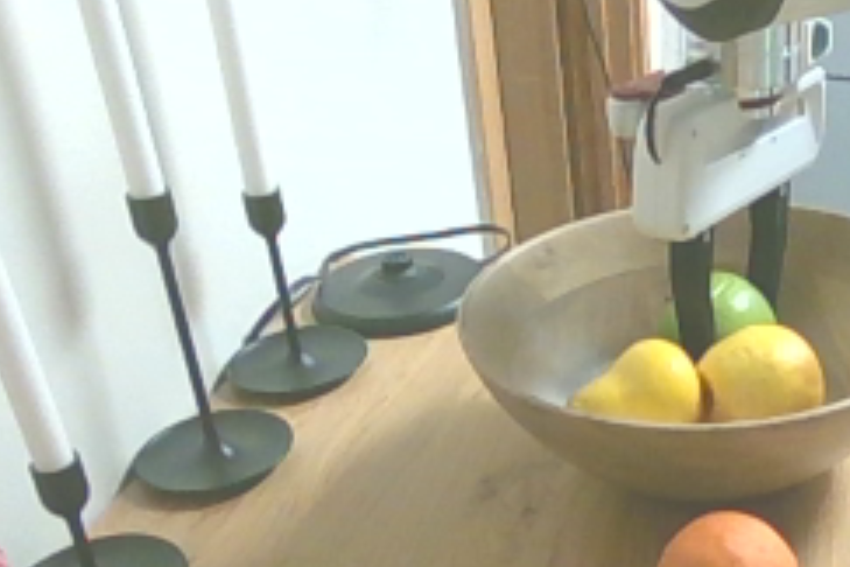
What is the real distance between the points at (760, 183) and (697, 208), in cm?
8.2
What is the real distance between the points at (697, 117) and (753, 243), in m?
0.166
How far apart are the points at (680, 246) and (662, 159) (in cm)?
7.6
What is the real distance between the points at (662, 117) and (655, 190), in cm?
4.2
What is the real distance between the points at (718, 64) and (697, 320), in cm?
16.2
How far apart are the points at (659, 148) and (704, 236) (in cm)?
7.5
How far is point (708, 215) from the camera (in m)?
0.836
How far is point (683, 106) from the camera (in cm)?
80.1
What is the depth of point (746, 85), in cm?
82.4
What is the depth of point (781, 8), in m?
0.694
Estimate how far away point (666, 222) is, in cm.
81.1
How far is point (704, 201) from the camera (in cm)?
82.8
